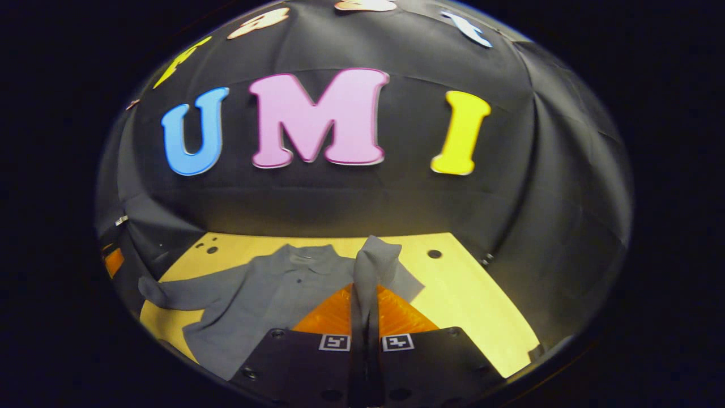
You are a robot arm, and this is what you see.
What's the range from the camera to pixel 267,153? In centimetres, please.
34.3 cm from the camera.

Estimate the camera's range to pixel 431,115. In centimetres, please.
Pixel 431,115 sits about 33.4 cm away.

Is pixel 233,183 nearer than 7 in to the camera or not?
no

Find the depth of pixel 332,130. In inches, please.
Roughly 13.1 in from the viewpoint.

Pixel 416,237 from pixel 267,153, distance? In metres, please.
Just about 0.519 m.

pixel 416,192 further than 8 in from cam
yes

